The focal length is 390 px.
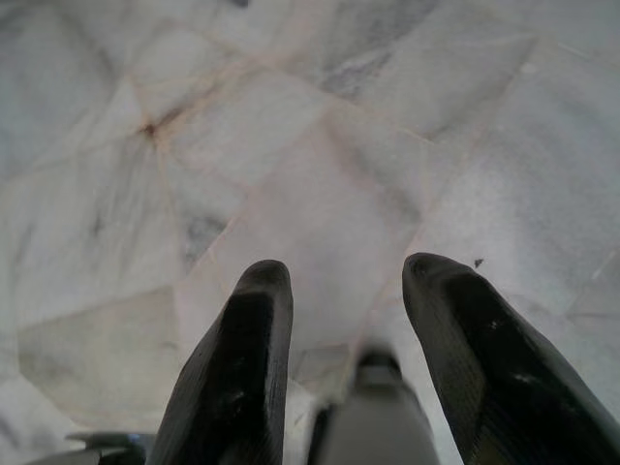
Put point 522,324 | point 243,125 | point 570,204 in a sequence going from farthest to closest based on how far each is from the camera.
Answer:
point 243,125
point 570,204
point 522,324

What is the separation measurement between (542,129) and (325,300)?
45.5 cm

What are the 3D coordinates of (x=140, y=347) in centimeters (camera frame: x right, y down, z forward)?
(-31.0, 21.4, 72.1)

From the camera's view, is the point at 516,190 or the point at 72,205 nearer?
the point at 516,190

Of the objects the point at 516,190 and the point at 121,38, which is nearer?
the point at 516,190

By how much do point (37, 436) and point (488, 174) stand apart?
3.122 ft

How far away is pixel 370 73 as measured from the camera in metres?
0.71

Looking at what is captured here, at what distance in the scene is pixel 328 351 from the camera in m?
0.65

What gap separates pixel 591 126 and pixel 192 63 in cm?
75.0

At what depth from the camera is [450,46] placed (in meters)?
0.69

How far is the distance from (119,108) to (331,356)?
0.68 m

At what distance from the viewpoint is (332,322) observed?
0.65m

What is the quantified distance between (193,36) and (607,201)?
0.84m

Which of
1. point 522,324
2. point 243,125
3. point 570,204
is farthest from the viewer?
point 243,125

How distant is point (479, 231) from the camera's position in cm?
63.1

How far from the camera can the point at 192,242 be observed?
0.73m

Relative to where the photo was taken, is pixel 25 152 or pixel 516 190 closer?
pixel 516 190

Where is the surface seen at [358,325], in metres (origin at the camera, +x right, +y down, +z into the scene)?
(0.081, 0.154, 0.642)

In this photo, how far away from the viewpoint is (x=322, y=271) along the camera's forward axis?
2.192 feet

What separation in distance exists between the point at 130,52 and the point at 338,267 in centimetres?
66.7

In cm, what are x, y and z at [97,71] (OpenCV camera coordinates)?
(-47.3, -35.6, 86.9)

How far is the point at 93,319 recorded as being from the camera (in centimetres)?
76.3

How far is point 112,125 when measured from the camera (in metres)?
0.84
